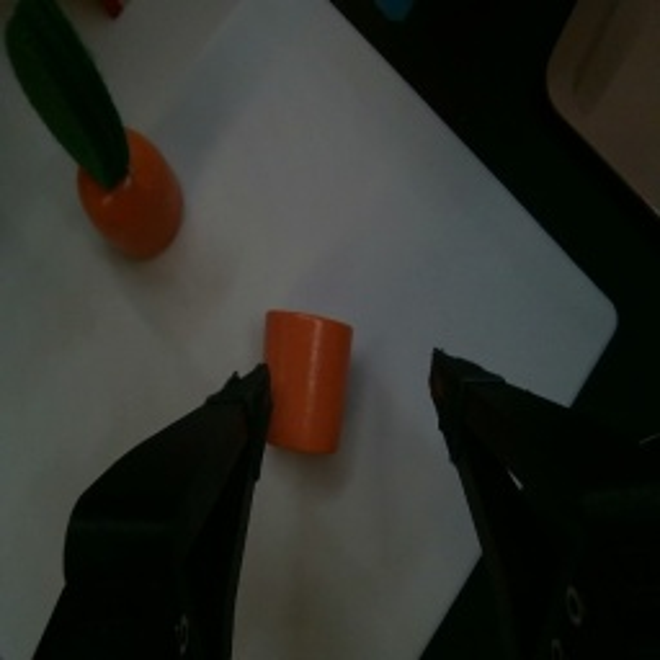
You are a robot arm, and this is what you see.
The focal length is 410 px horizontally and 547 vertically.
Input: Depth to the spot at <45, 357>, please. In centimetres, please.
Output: 21.4
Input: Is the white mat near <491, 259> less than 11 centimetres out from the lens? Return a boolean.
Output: false
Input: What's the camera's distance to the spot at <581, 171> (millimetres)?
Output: 215
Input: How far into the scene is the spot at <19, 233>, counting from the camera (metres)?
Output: 0.223
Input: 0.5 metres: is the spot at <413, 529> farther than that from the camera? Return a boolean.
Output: false
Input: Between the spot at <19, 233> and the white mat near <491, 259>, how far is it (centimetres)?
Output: 25.7
